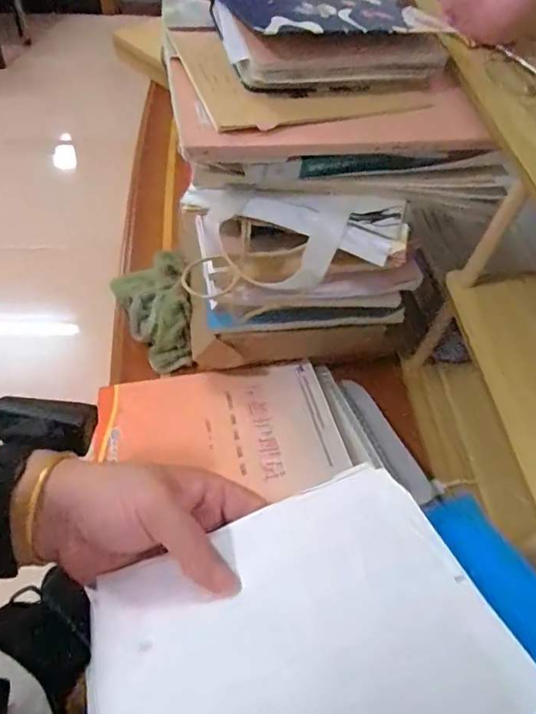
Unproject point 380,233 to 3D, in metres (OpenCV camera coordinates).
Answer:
(0.096, -0.108, 0.436)

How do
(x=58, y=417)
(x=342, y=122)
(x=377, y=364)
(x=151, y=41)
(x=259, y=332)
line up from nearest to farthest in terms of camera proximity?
1. (x=58, y=417)
2. (x=342, y=122)
3. (x=259, y=332)
4. (x=377, y=364)
5. (x=151, y=41)

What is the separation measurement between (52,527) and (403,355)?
1.351 ft

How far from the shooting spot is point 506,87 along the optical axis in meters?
0.433

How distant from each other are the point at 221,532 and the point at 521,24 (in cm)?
53.6

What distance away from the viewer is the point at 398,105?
440mm

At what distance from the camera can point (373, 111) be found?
430 millimetres

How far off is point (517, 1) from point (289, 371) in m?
0.440

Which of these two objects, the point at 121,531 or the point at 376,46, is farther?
the point at 376,46

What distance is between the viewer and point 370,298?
51.0 cm

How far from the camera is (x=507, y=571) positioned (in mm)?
337

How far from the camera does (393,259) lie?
1.399 feet

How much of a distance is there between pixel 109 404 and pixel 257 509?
0.828ft

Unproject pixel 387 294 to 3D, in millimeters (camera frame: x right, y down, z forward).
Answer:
(116, -64, 510)

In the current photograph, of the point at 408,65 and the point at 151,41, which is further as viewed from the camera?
the point at 151,41

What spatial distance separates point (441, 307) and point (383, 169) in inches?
7.05

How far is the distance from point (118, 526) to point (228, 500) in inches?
2.79

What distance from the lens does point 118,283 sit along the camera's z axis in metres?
0.651

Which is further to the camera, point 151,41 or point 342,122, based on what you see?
point 151,41

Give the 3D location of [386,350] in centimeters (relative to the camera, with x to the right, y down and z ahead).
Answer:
(13.2, -1.3, 60.1)

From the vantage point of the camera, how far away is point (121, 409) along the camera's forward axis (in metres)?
0.547

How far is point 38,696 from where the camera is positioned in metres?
0.427

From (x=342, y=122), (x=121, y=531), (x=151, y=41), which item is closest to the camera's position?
(x=121, y=531)
